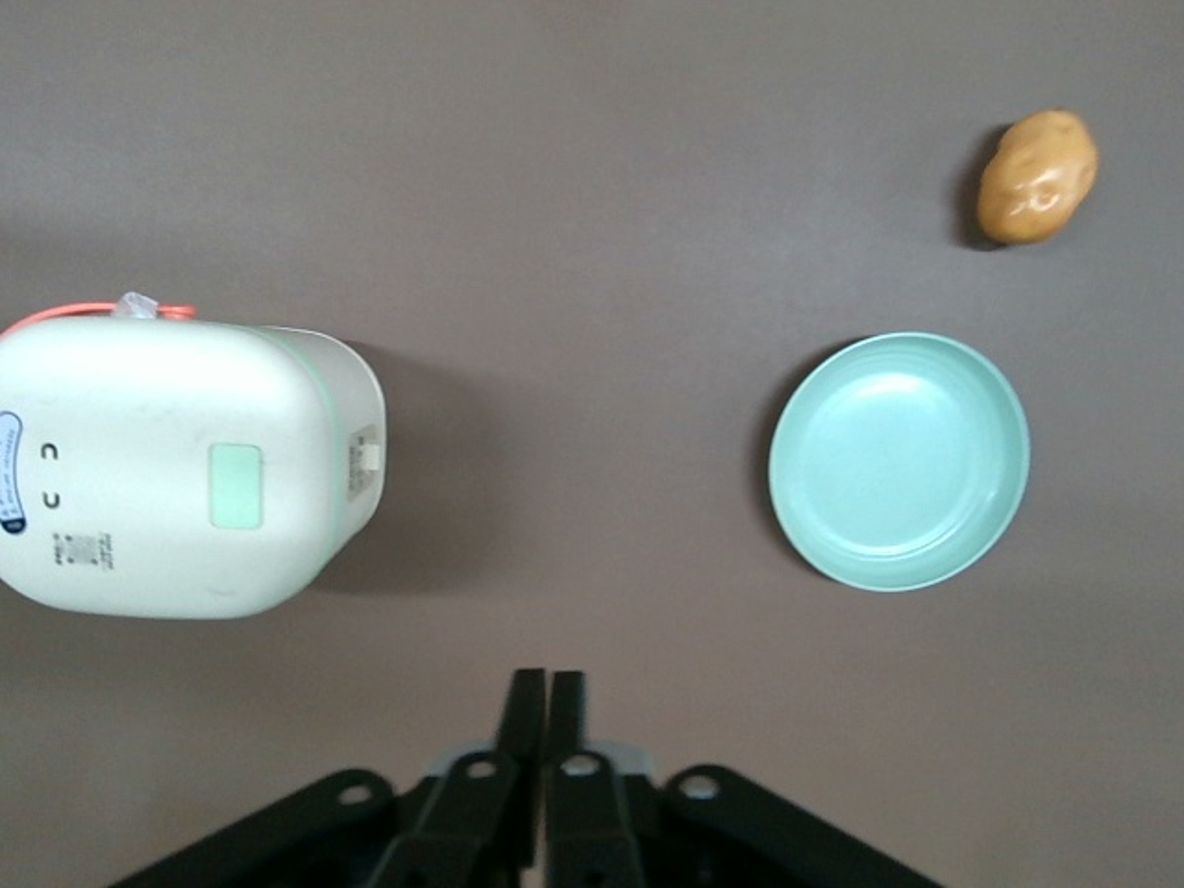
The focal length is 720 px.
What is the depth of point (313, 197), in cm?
51.9
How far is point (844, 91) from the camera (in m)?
0.52
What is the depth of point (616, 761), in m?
0.12
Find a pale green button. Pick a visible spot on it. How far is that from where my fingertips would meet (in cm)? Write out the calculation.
Where the fingertips would meet: at (555, 690), depth ≈ 15.5 cm
Pale green button: at (235, 463), depth ≈ 36.2 cm
Ahead = object depth - fingertip depth = 36.2 - 15.5 = 20.7 cm
Right of the fingertips ≈ -17.6 cm
Down from the fingertips ≈ -4.4 cm
Distance = √(ahead² + right² + down²) = √(20.7² + (-17.6)² + (-4.4)²) = 27.5 cm
